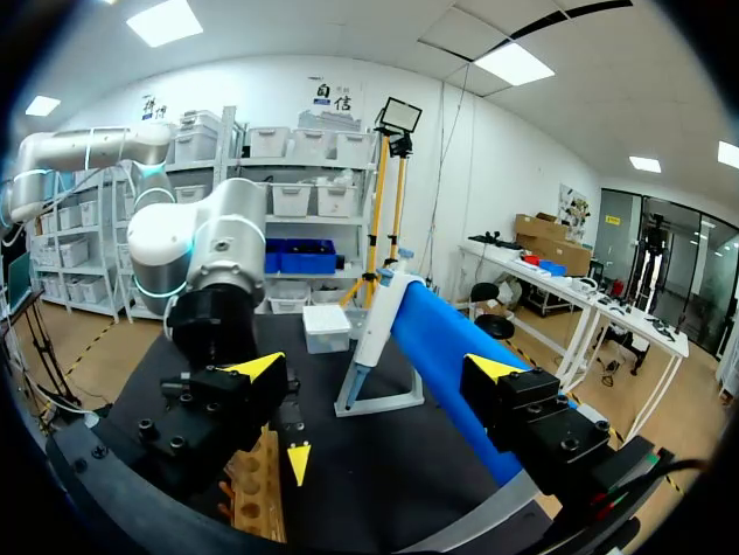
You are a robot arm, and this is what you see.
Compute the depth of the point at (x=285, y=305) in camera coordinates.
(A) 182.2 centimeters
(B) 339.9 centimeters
(A)
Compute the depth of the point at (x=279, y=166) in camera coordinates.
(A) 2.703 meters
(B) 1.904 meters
(B)
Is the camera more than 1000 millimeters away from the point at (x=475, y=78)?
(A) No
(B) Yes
(B)
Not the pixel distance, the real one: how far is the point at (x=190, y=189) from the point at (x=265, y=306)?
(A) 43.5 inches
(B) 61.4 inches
(A)
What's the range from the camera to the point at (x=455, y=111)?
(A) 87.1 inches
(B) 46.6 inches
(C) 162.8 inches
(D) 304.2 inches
(A)
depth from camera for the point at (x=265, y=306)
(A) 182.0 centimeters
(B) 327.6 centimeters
(A)
